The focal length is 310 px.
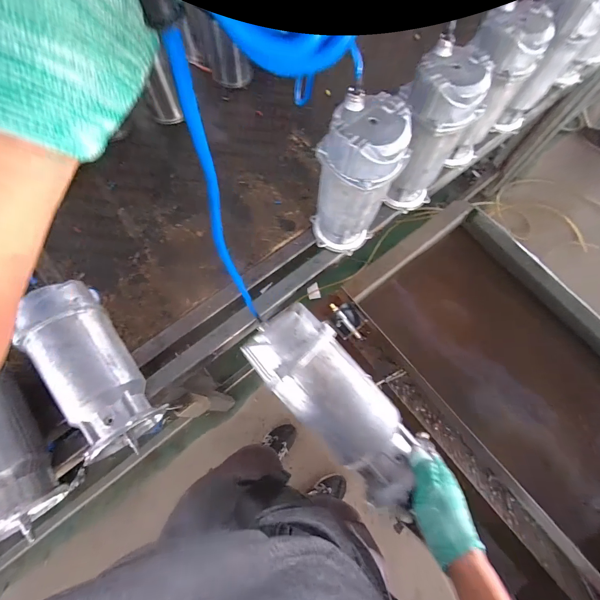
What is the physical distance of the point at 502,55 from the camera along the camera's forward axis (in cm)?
58.8

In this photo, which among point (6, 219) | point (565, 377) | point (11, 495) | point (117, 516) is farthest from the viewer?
point (117, 516)

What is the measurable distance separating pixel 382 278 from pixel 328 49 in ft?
2.03

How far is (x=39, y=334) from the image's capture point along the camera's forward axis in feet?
1.64

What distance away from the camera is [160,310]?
66.3 cm

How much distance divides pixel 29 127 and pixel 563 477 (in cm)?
104.2

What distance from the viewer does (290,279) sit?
2.290ft

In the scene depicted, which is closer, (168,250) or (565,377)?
(168,250)

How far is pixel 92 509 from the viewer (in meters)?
1.13

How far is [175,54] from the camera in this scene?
12.3cm

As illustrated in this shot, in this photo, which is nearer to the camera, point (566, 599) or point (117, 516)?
point (566, 599)

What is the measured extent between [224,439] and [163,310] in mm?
877

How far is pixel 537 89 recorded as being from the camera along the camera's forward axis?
78.7 cm

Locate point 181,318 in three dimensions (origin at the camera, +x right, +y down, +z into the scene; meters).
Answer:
(-0.242, 0.038, 0.641)

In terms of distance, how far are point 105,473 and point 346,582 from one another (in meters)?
1.23

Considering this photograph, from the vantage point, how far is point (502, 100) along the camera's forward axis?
2.165 feet

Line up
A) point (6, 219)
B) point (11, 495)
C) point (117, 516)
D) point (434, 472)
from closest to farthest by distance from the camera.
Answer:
point (6, 219) < point (434, 472) < point (11, 495) < point (117, 516)

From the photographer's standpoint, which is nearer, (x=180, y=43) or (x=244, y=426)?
(x=180, y=43)

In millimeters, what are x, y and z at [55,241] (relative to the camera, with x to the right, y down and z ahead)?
(-532, -126, 682)

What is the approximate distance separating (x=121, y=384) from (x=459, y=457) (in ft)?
2.03

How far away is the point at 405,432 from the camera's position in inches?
18.05

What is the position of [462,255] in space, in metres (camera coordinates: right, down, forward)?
(0.481, -0.131, 0.930)

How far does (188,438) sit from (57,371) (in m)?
0.94
